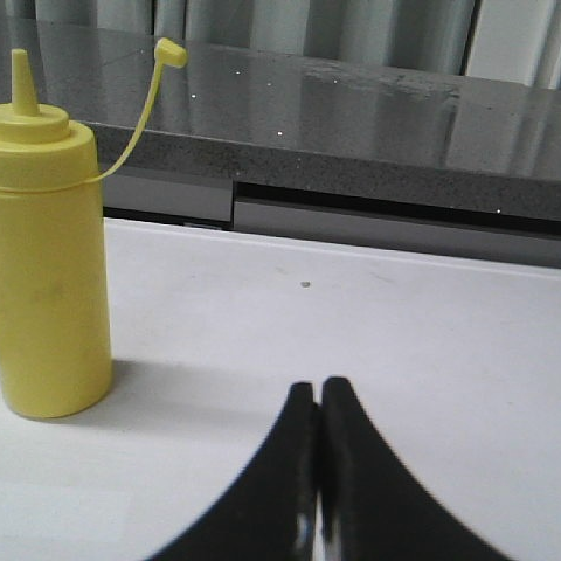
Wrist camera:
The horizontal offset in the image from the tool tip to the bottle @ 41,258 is 14.3 centimeters to the left.
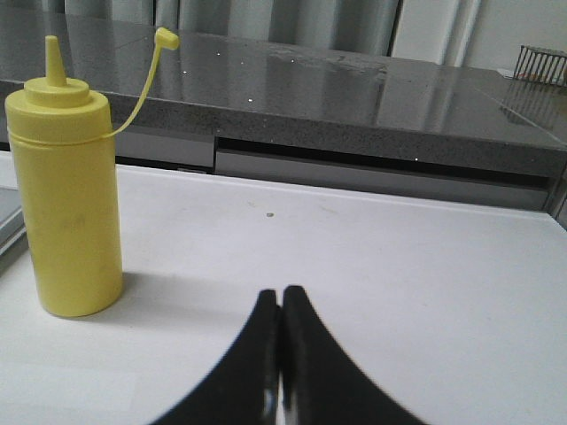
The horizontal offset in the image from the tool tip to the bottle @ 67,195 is 14.4 centimeters to the left.
